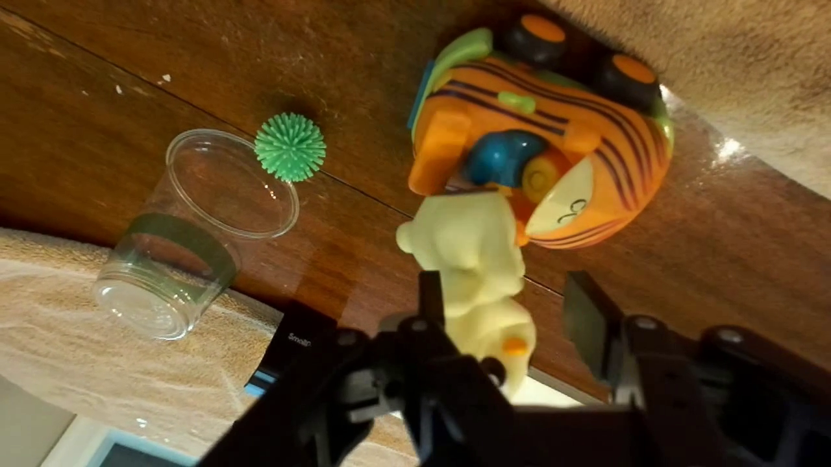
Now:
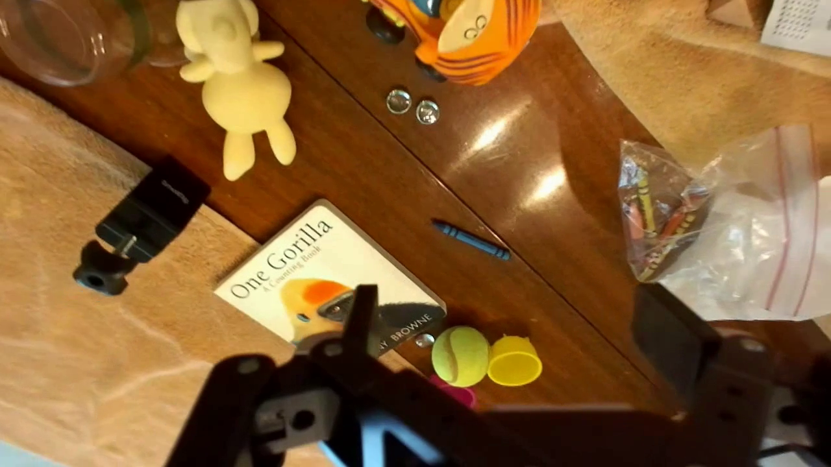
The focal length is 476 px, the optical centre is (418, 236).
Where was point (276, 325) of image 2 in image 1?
hidden
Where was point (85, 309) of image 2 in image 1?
hidden
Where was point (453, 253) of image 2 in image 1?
hidden
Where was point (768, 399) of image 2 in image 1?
on the gripper
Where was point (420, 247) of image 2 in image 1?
[562, 358]
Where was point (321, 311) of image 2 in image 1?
hidden
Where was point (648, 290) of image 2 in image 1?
on the gripper
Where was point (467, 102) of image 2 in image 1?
hidden
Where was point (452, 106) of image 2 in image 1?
hidden
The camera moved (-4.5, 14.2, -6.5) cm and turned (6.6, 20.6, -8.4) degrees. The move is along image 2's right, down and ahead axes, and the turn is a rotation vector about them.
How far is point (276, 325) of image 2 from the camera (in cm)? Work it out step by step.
Match in image 1: hidden, so can't triangulate
Depth by eye ≈ 50.3 cm
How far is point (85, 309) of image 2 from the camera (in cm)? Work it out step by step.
Match in image 1: hidden, so can't triangulate
Depth by eye ≈ 51.2 cm
